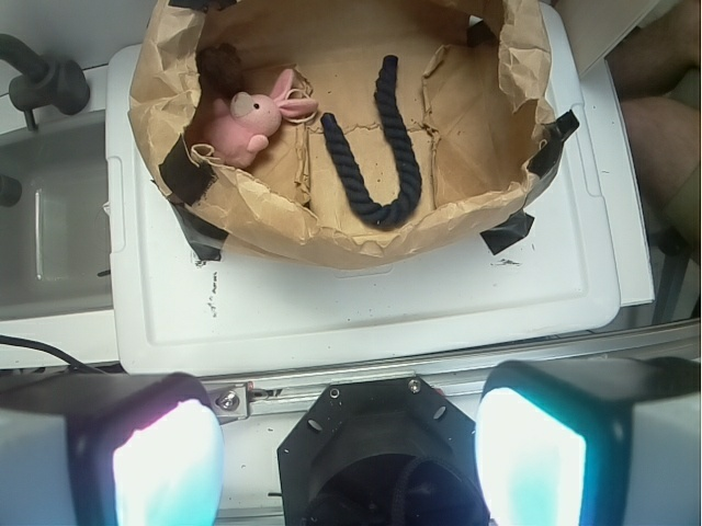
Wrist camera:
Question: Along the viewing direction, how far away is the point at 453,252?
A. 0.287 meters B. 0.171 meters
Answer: A. 0.287 meters

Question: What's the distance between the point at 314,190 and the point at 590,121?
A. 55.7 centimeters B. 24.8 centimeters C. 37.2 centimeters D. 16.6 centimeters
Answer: B. 24.8 centimeters

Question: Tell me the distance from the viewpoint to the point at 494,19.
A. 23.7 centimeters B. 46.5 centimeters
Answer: A. 23.7 centimeters

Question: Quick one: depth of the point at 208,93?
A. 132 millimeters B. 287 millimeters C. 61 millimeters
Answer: B. 287 millimeters

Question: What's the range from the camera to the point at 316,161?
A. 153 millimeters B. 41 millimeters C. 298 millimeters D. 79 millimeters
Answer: C. 298 millimeters

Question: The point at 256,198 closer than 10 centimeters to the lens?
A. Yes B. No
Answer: B. No

